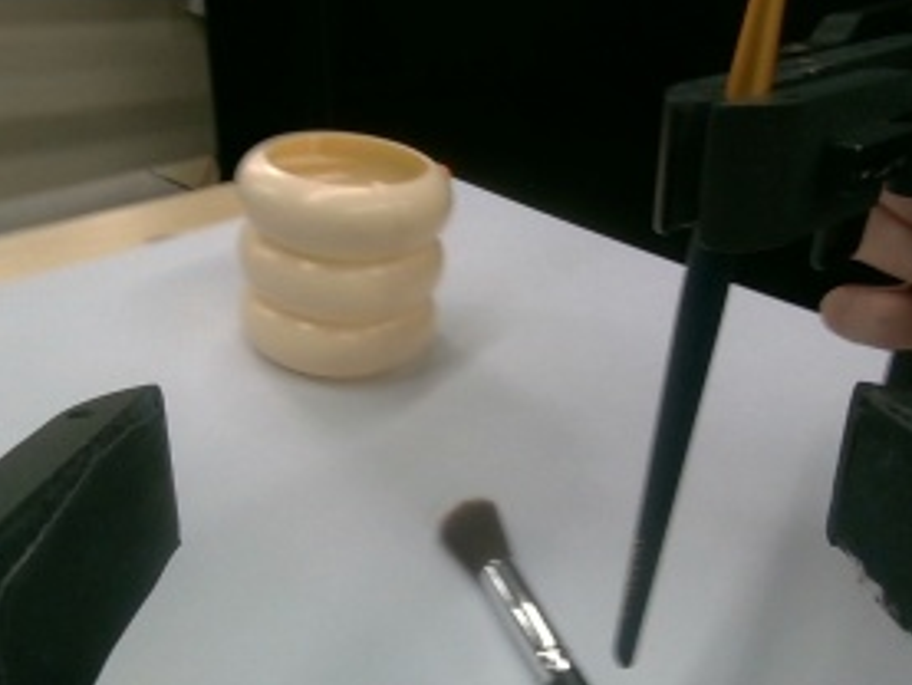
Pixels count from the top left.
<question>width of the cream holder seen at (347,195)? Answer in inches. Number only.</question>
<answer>3.8</answer>
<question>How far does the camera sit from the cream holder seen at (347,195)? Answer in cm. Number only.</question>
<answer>30.7</answer>
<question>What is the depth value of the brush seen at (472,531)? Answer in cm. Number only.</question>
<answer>26.6</answer>
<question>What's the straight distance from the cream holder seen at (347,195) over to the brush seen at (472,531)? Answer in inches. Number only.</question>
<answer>5.9</answer>
